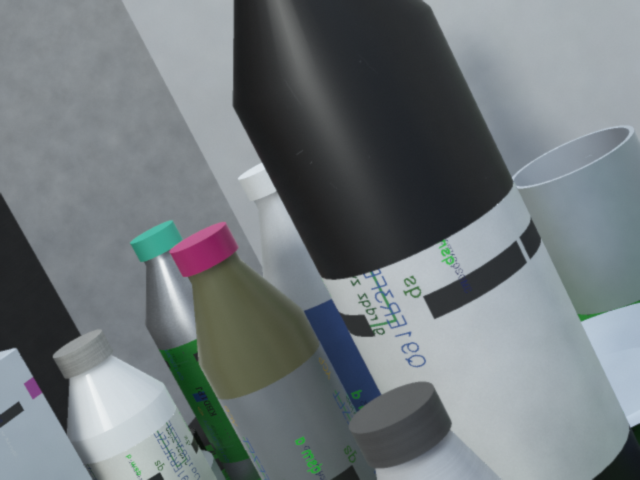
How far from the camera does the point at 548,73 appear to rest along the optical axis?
3.436ft

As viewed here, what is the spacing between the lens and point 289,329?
60.1 cm

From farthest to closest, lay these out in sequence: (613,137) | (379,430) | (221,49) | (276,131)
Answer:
1. (221,49)
2. (613,137)
3. (276,131)
4. (379,430)

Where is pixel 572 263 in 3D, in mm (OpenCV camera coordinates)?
(154, 14, 790)

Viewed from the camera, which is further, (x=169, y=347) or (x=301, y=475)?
(x=169, y=347)

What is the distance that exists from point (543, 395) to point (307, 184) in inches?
4.86

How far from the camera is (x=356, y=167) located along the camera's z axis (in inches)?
19.01

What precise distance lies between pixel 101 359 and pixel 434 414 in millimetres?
335

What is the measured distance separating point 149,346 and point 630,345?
10.977ft

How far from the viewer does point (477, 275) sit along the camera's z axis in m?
0.49

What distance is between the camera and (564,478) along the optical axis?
1.674 feet

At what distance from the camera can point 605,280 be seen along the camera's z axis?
0.78 meters

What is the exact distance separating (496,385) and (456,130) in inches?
3.92

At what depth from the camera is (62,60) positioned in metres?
3.83

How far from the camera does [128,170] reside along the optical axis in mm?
3910

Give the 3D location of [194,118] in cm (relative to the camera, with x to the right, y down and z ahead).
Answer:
(-11.3, -10.9, 116.3)

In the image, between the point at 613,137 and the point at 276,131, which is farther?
the point at 613,137

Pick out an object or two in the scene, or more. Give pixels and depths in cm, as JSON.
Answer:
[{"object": "bottle", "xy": [267, 367], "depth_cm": 59.6}]
